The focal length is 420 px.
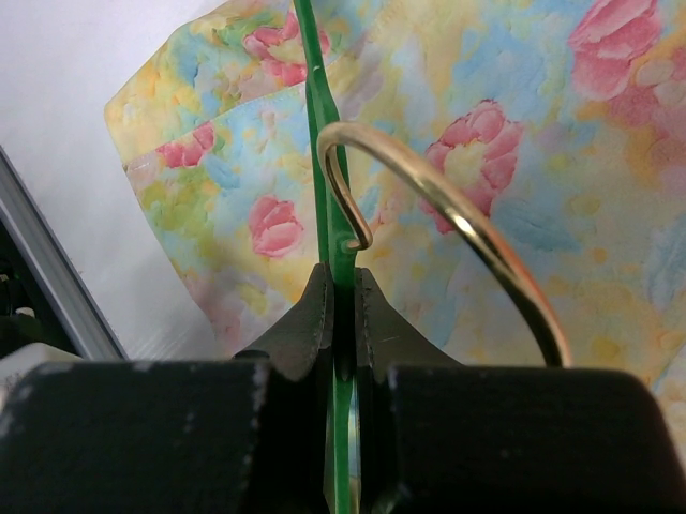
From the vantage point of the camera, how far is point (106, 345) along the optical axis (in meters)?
0.30

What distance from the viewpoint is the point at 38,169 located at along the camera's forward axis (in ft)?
1.09

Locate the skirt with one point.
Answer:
(515,161)

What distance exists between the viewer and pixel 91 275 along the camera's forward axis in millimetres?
306

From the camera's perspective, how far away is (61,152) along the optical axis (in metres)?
0.32

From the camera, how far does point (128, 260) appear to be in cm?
29.7

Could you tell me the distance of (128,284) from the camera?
0.974 feet

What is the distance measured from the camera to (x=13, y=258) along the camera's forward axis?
31.8cm

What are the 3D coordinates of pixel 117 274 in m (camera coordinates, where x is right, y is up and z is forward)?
(-0.170, -0.012, 0.300)

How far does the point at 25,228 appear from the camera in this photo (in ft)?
1.07

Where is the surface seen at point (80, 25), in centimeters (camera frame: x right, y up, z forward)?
(-21.2, 18.4, 31.9)
